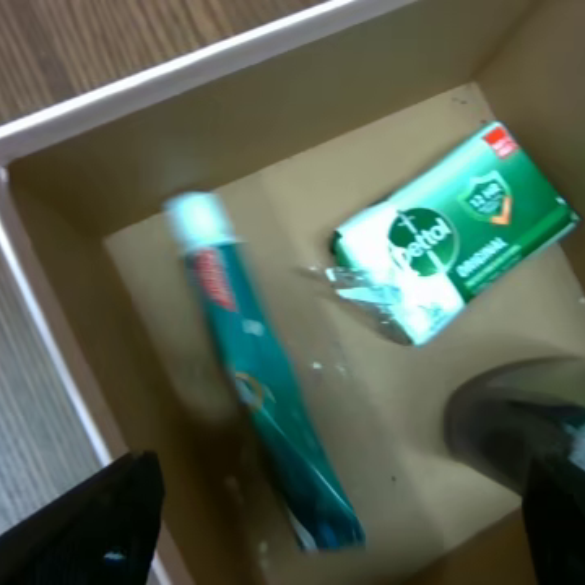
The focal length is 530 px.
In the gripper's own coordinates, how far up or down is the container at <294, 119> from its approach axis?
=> 49 millimeters up.
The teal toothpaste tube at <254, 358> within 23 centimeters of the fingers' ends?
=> Yes.
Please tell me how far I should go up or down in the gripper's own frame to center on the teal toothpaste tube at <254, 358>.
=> 32 millimeters down.
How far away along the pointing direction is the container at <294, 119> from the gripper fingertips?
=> ~122 millimeters.
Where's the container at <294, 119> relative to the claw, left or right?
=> Left.
